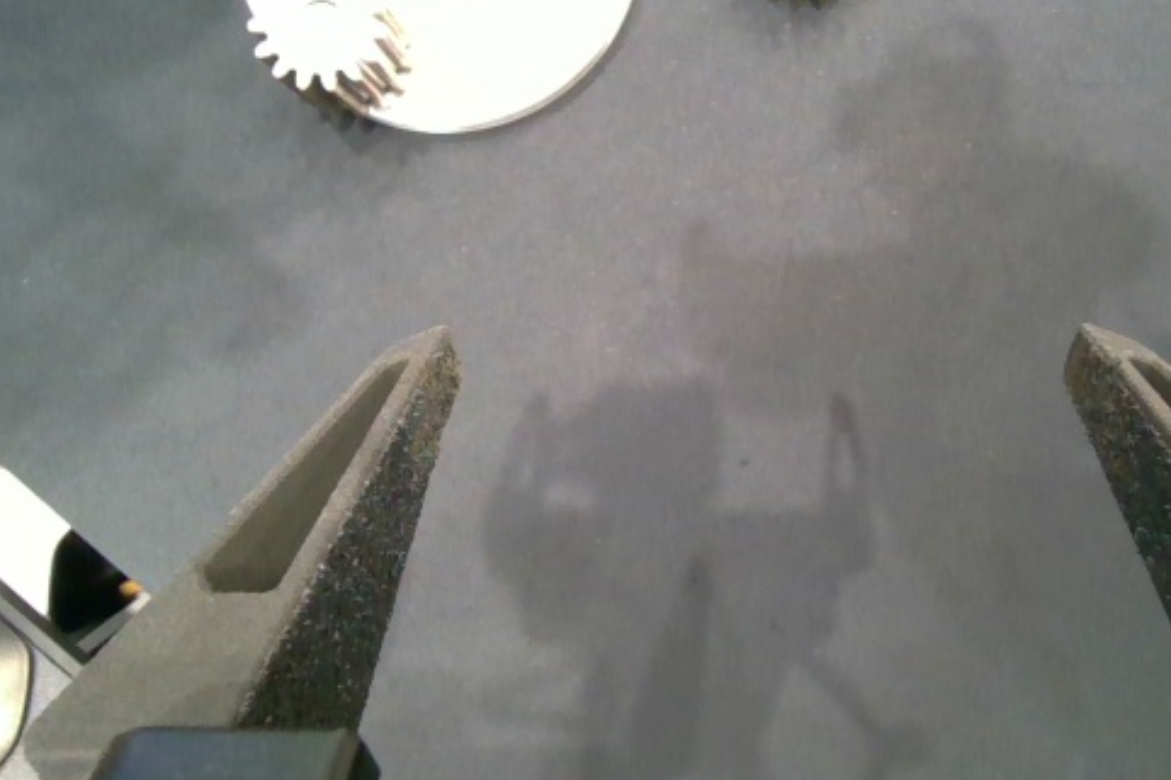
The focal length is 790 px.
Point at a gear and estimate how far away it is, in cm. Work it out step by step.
Location: (334, 42)
Opposite edges: (288, 83), (389, 11)
Apparent size = √((389 − 288)² + (83 − 11)²) = 124 px
True size ≈ 3.8 cm
Depth = focal length × true size / apparent size = 790 × 3.8 / 124 = 24.2 cm
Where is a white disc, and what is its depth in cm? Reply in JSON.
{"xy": [513, 37], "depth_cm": 26.6}
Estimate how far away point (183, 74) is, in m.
0.271
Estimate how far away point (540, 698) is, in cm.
27.5
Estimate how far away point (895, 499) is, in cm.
27.7
